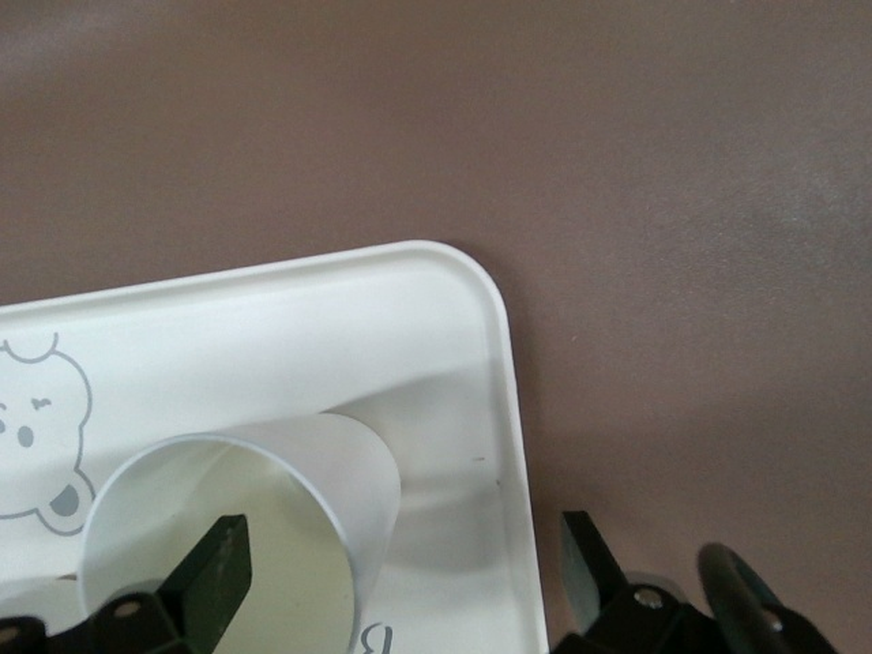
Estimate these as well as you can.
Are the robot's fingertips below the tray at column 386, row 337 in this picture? yes
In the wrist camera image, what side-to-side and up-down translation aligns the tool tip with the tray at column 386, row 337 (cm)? left: 0.9, up: 5.2
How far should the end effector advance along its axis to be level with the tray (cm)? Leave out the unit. 4.6
